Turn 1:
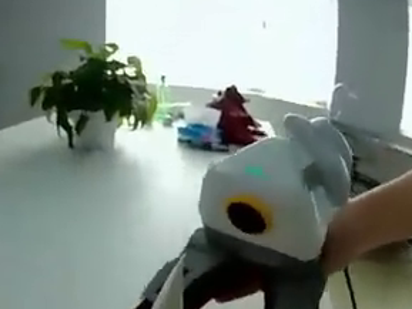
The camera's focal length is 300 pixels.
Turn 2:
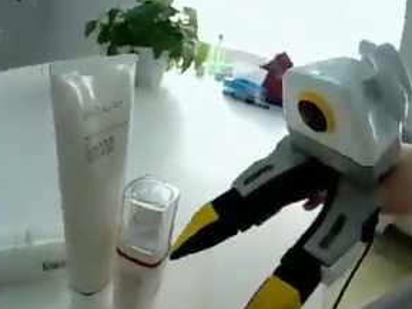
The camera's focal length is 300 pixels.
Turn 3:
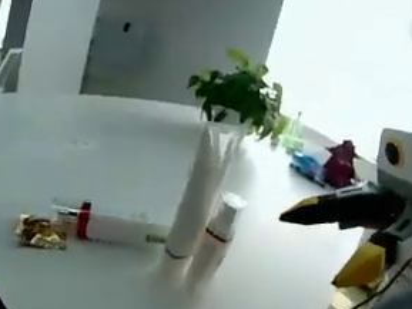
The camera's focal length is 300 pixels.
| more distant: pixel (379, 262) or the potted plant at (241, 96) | potted plant at (241, 96) |
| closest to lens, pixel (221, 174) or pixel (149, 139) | pixel (221, 174) |
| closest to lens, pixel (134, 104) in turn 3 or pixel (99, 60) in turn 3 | pixel (134, 104) in turn 3 |
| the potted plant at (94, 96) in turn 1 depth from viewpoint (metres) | 0.82 |
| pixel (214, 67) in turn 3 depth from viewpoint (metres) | 2.90 |
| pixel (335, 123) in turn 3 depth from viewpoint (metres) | 2.39 |
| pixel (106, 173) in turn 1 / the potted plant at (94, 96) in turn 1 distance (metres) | 0.25 |
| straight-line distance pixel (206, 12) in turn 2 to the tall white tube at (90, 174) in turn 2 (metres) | 2.47 |
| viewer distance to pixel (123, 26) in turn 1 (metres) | 2.28 |
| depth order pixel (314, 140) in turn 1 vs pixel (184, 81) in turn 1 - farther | pixel (184, 81) in turn 1 |
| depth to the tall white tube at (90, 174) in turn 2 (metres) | 0.15 |
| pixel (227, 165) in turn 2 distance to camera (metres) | 0.52 |
